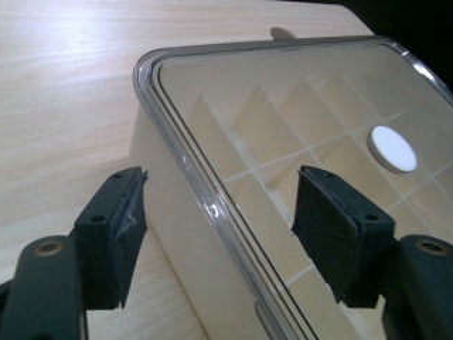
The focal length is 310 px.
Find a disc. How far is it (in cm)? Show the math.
Position in the image: (392, 149)
Edges: (371, 129), (412, 170)
Size in the image = sqrt((412 - 371)^2 + (170 - 129)^2) = 58 px
Actual size ≈ 3.6 cm
Distance from the camera = focal length * actual size / size in the image = 310 * 3.6 / 58 = 19.2 cm
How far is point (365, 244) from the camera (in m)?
0.07
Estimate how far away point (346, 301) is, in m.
0.07
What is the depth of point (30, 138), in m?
0.20
